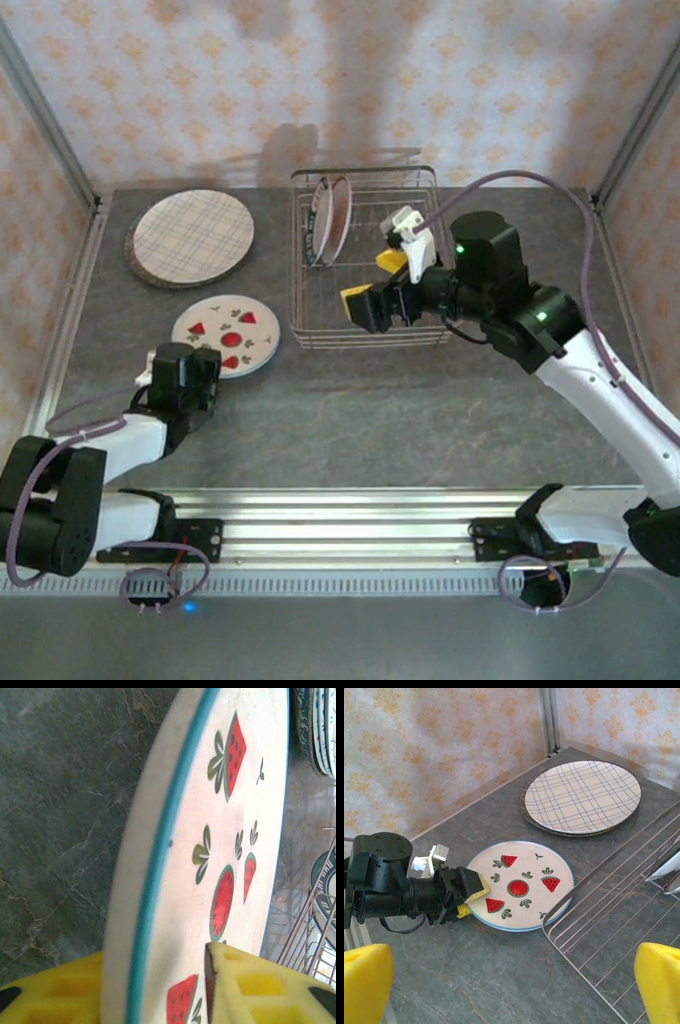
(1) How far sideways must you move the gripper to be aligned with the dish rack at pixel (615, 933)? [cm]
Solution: 16.2 centimetres to the right
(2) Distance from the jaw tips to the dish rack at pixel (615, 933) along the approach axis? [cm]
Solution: 26.5 centimetres
